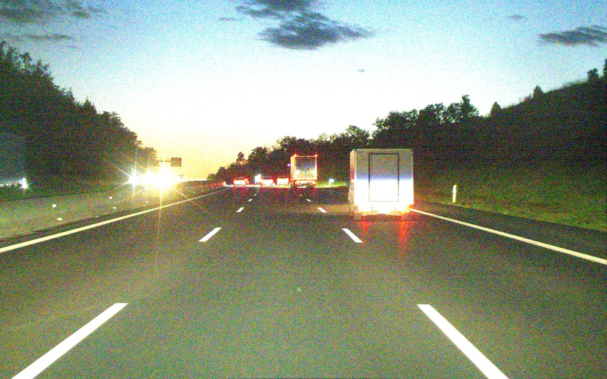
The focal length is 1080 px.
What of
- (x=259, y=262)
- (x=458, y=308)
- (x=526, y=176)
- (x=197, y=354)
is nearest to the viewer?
(x=197, y=354)

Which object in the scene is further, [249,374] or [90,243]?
[90,243]

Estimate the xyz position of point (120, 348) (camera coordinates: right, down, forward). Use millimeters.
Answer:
(-1584, 1425, 9508)

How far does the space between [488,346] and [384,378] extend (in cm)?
192

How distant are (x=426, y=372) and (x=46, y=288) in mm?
7266

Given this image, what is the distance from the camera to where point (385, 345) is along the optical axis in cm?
977

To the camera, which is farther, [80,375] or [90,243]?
[90,243]

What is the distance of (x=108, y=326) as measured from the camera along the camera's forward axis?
1077 cm

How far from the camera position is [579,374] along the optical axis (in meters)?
8.35

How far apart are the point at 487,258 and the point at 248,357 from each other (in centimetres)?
1100

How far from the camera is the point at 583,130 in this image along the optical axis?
230 feet

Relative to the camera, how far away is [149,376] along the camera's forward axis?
26.8 ft

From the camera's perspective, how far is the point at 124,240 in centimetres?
2439

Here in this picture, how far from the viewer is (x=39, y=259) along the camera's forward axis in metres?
18.8

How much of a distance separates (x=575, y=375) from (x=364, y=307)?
4.24 meters

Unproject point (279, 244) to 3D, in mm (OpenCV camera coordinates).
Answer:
(-469, 1255, 23222)

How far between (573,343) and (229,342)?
312 centimetres

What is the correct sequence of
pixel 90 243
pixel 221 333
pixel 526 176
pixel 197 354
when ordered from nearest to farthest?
pixel 197 354 → pixel 221 333 → pixel 90 243 → pixel 526 176

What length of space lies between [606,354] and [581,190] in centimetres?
4183

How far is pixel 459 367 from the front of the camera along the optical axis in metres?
8.59

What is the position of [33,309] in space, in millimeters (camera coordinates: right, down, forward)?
(-2978, 1366, 12043)

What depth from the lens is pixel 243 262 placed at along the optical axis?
18.4 metres

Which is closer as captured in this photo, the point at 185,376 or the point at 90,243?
the point at 185,376
